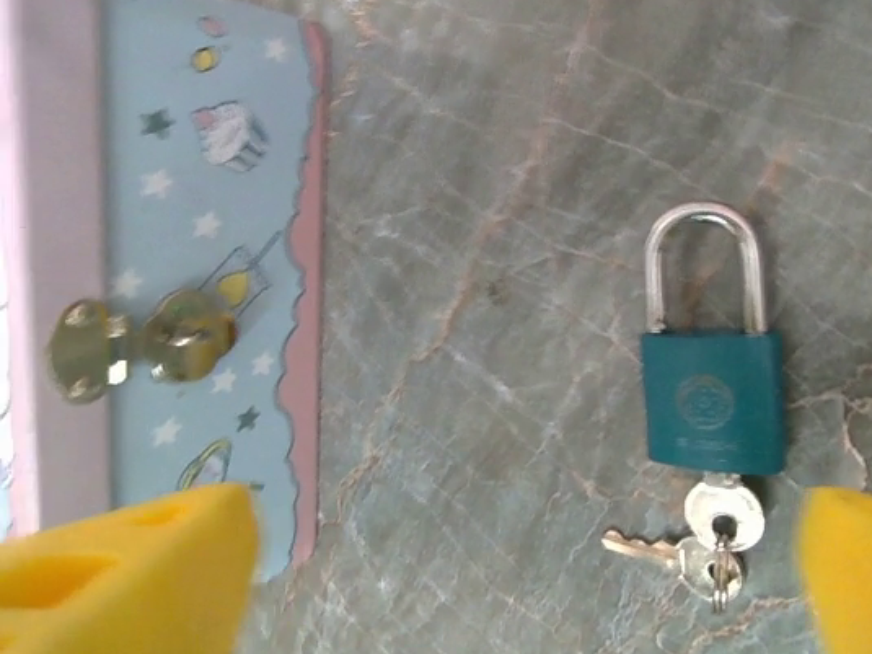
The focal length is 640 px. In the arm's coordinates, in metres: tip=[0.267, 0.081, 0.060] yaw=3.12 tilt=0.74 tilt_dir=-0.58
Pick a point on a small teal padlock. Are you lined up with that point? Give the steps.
Small teal padlock: pixel (714, 400)
Spot straight below the gripper: (645, 447)
Offset right in the image ≈ 0.013 m
Offset up in the image ≈ 0.011 m
Image right, in the arm's axes = (cos(yaw), sin(yaw)) = (cos(3.12), sin(3.12)) = (-1.000, 0.022)
Image up, in the arm's axes = (-sin(yaw), cos(yaw)) = (-0.022, -1.000)
Move = offset right · image right + offset up · image up = 0.013 · (-1.000, 0.022) + 0.011 · (-0.022, -1.000) = (-0.013, -0.011) m
Target = tip + move = (0.267, 0.081) + (-0.013, -0.011) = (0.254, 0.070) m
Distance to move = √((-0.013)² + (-0.011)²) = 0.017 m
Lined up (within 0.02 m)? 0.017 < 0.02, so yes
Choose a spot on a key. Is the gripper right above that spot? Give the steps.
Key: pixel (714, 583)
Spot straight below the gripper: (645, 447)
Offset right in the image ≈ 0.011 m
Offset up in the image ≈ -0.028 m
Image right, in the arm's axes = (cos(yaw), sin(yaw)) = (cos(3.12), sin(3.12)) = (-1.000, 0.022)
Image up, in the arm's axes = (-sin(yaw), cos(yaw)) = (-0.022, -1.000)
Move = offset right · image right + offset up · image up = 0.011 · (-1.000, 0.022) + (-0.028) · (-0.022, -1.000) = (-0.010, 0.028) m
Target = tip + move = (0.267, 0.081) + (-0.010, 0.028) = (0.257, 0.109) m
Distance to move = √((-0.010)² + 0.028²) = 0.030 m
Lined up (within 0.02 m)? 0.030 ≥ 0.02, so no
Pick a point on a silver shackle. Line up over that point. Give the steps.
Silver shackle: pixel (722, 216)
Spot straight below the gripper: (645, 447)
Offset right in the image ≈ 0.011 m
Offset up in the image ≈ 0.044 m
Image right, in the arm's axes = (cos(yaw), sin(yaw)) = (cos(3.12), sin(3.12)) = (-1.000, 0.022)
Image up, in the arm's axes = (-sin(yaw), cos(yaw)) = (-0.022, -1.000)
Move = offset right · image right + offset up · image up = 0.011 · (-1.000, 0.022) + 0.044 · (-0.022, -1.000) = (-0.012, -0.044) m
Target = tip + move = (0.267, 0.081) + (-0.012, -0.044) = (0.255, 0.037) m
Distance to move = √((-0.012)² + (-0.044)²) = 0.046 m
Lined up to begin with (within 0.02 m)? 0.046 ≥ 0.02, so no
